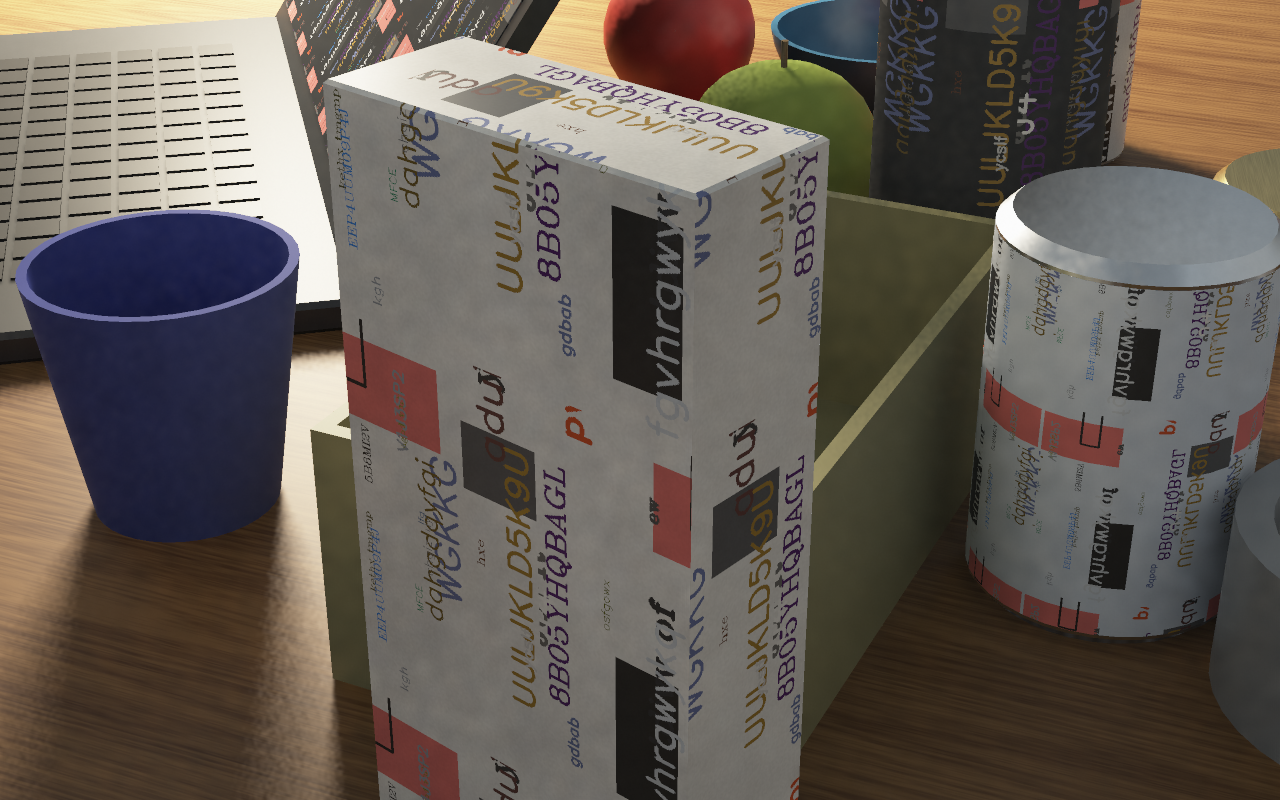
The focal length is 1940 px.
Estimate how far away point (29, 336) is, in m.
0.66
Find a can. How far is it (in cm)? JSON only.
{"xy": [1120, 398], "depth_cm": 47.9}
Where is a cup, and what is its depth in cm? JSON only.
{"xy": [171, 380], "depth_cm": 52.8}
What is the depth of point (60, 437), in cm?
61.7
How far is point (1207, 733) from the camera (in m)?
0.48
